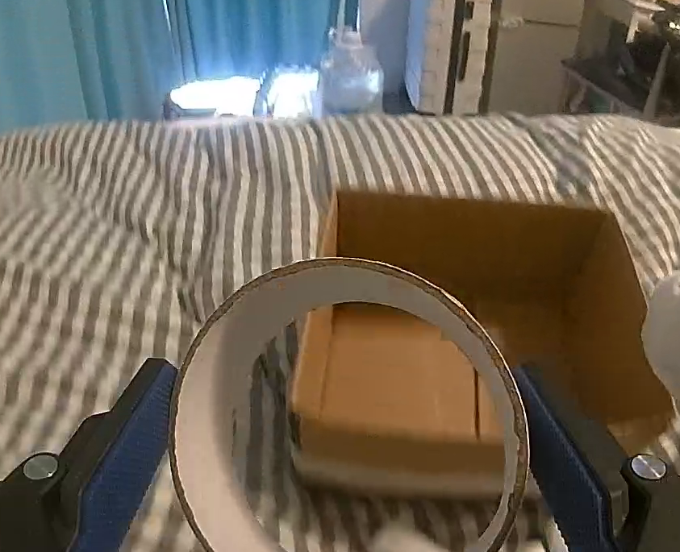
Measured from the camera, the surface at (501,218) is 0.361 m away.
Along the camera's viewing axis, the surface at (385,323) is 0.408 m out.
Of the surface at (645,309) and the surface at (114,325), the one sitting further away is the surface at (114,325).
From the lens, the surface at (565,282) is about 0.401 m away.
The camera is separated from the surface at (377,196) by 0.359 m.
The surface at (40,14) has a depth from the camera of 0.972 m.
